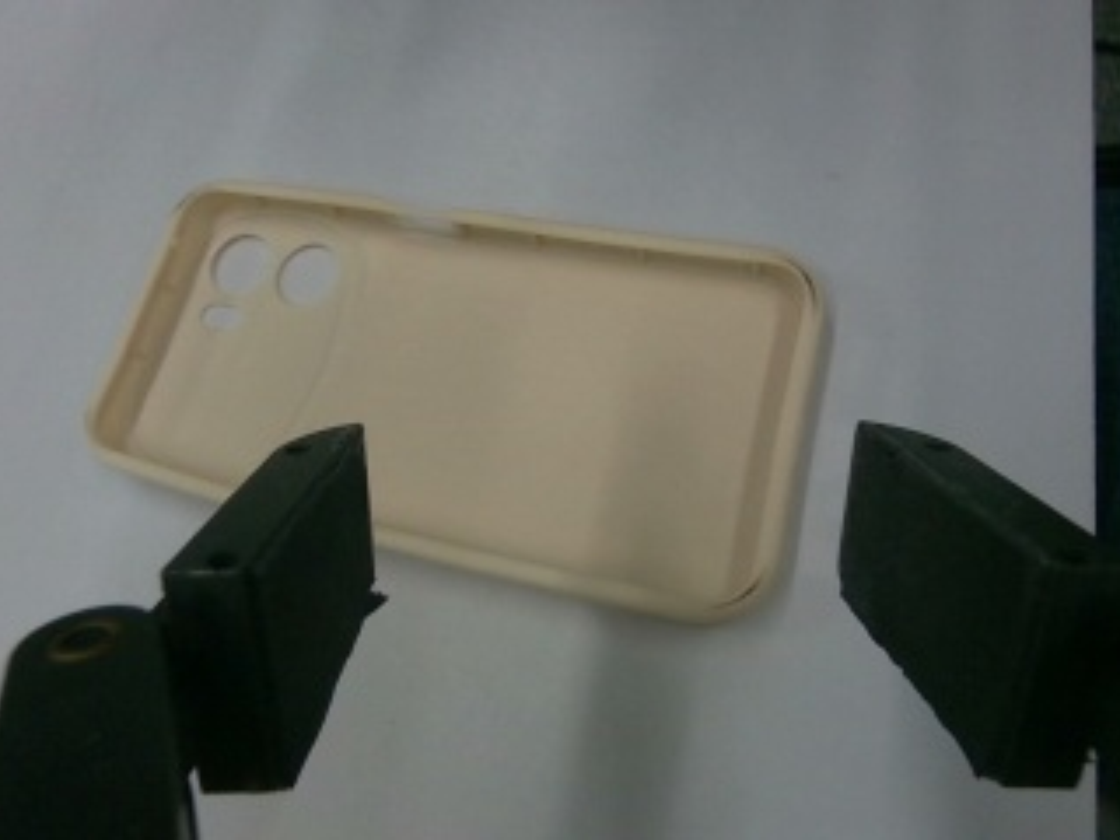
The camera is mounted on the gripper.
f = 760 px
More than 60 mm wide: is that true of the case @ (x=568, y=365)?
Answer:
Yes.
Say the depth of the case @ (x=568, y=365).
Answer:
18.1 cm or so.
